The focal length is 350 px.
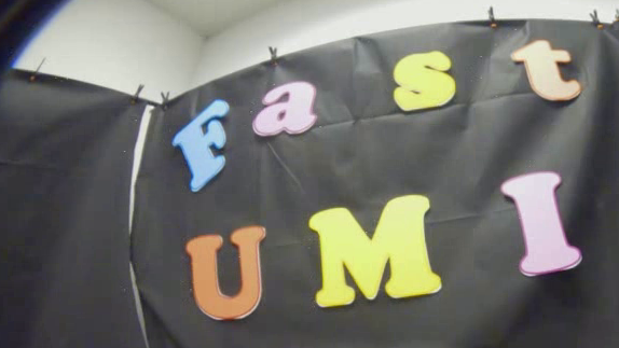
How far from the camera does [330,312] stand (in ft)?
2.95

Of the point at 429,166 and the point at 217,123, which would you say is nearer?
the point at 429,166

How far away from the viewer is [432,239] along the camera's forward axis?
860 mm

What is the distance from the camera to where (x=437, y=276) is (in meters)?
0.81

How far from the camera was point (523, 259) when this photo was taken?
718mm

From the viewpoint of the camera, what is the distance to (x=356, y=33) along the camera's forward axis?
1291 mm

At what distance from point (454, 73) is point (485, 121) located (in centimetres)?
23.1

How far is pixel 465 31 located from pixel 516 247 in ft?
2.83

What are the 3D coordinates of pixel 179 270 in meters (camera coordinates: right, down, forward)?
(-0.449, 0.305, 1.046)

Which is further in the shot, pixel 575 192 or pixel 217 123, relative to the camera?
pixel 217 123

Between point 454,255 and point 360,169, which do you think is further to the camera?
point 360,169

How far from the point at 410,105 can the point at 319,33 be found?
61.3 centimetres

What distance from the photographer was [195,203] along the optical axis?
1.13 m

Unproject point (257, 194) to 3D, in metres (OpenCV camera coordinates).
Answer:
(-0.167, 0.064, 1.099)

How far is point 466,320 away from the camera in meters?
0.73

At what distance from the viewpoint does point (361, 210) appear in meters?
0.98

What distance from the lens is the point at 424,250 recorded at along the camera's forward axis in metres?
0.86

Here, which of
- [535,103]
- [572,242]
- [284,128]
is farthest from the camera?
[284,128]

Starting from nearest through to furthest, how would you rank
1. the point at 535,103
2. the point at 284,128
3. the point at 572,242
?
the point at 572,242 → the point at 535,103 → the point at 284,128

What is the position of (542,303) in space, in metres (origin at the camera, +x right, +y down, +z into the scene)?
(0.568, 0.356, 0.655)

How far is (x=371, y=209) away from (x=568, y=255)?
0.56 m

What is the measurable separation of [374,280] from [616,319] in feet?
2.22

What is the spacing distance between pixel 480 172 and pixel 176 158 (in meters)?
1.02
